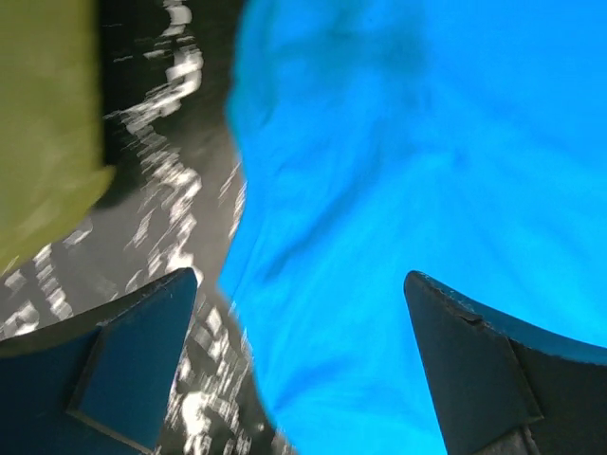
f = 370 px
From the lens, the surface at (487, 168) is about 0.22m away.
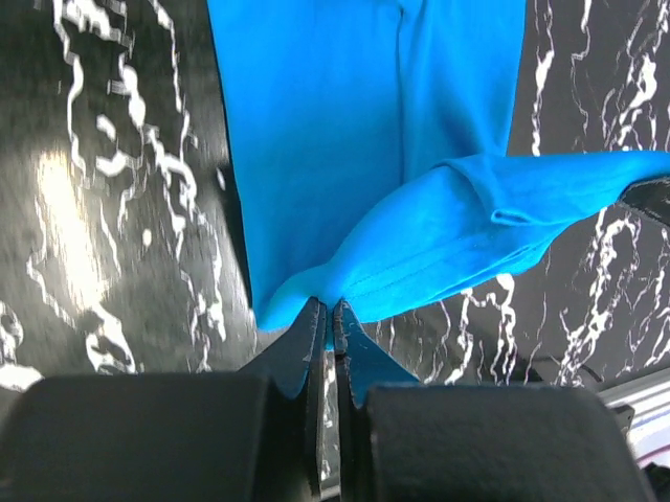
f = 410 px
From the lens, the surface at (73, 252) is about 0.25m away.
